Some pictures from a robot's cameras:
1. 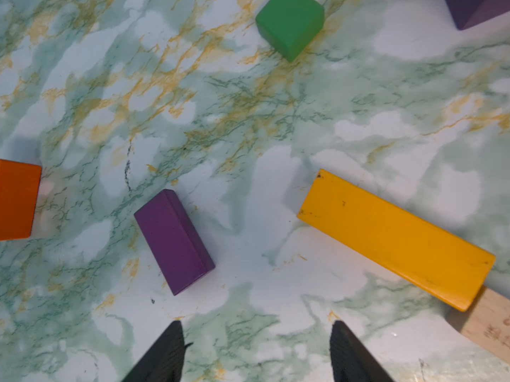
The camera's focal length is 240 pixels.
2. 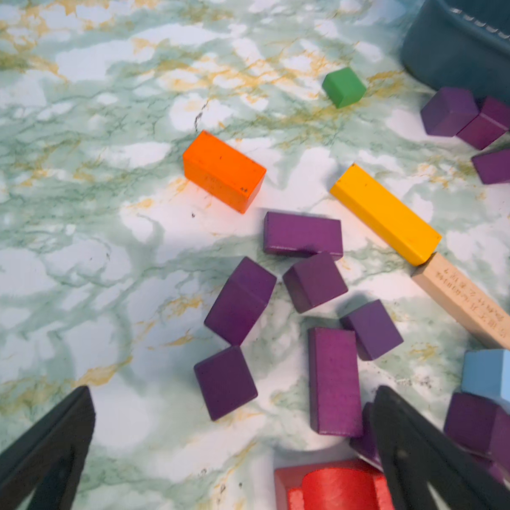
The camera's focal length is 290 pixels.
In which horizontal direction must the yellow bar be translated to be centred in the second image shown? left
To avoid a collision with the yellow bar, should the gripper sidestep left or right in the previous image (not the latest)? left
